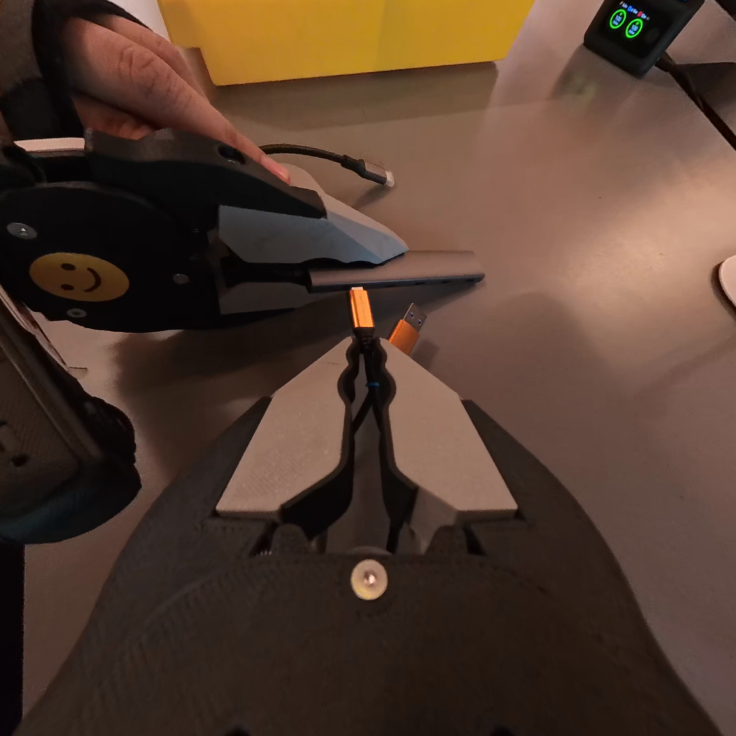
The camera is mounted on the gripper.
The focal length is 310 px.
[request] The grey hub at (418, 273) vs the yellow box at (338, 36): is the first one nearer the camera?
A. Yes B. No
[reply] A
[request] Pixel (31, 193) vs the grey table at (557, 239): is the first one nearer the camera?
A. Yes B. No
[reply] A
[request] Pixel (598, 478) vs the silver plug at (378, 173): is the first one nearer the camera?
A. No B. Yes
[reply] B
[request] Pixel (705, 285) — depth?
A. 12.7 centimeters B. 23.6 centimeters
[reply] B
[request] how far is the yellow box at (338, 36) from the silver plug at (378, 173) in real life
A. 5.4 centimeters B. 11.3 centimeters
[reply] B
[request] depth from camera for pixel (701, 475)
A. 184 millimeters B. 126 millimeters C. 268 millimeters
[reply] A
